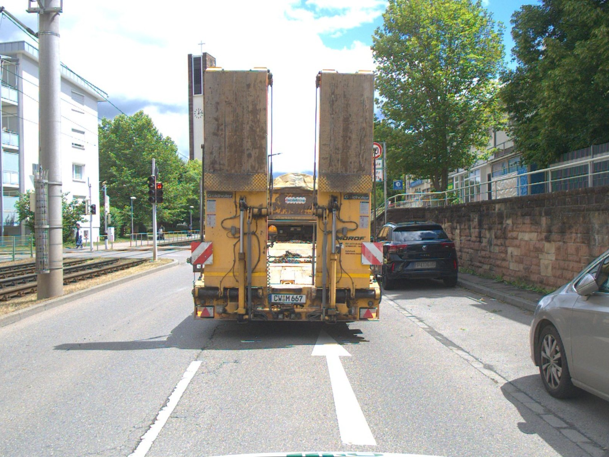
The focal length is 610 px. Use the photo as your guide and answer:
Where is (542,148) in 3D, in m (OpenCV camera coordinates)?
(6.91, -2.22, 17.84)

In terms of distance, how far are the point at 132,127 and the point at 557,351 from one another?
63559 mm

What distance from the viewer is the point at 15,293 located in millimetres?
14643

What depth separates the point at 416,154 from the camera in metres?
25.0

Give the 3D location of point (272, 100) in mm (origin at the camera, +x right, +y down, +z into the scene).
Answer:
(-424, -1629, 8202)

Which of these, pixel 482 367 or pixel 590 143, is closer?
pixel 482 367

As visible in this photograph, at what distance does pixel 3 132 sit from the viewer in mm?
42662

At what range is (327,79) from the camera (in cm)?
816

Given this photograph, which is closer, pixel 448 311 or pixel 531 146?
pixel 448 311

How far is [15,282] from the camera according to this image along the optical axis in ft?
58.4

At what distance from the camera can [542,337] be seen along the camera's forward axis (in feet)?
19.4

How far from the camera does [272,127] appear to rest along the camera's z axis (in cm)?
825

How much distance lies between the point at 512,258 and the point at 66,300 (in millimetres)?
9411

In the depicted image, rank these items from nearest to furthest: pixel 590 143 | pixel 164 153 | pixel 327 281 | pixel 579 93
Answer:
pixel 327 281, pixel 579 93, pixel 590 143, pixel 164 153

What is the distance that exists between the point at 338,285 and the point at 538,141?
11.6 metres

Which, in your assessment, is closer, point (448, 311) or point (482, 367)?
point (482, 367)

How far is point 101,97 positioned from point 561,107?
153 feet

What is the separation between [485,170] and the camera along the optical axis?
1466 inches

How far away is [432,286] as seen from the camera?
49.5ft

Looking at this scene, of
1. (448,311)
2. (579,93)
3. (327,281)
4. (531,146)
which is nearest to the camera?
(327,281)

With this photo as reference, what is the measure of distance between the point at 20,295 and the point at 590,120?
597 inches

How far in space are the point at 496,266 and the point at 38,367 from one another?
36.5 ft

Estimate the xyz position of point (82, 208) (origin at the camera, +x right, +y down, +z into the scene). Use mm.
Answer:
(-16178, -1414, 44747)
